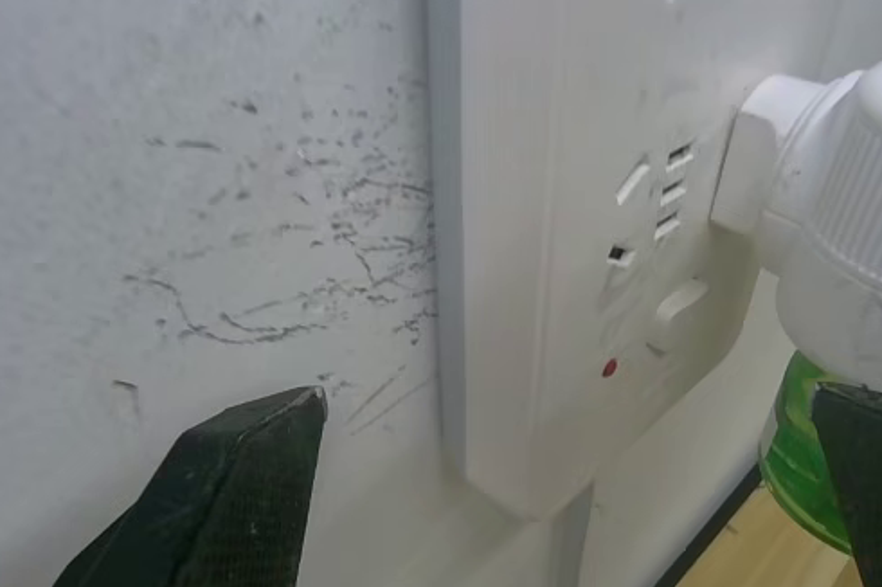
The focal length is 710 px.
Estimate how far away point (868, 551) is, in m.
0.086
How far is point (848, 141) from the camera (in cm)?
9.9
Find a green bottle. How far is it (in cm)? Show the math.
Position in the image: (791, 438)
Edges: (791, 361), (807, 529)
Size in pixels = sqrt((807 - 791)^2 + (529 - 361)^2) = 169 px
Physical size ≈ 3.0 cm
Distance = focal length * physical size / size in pixels = 710 * 3.0 / 169 = 12.6 cm
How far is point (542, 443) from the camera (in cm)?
14.0
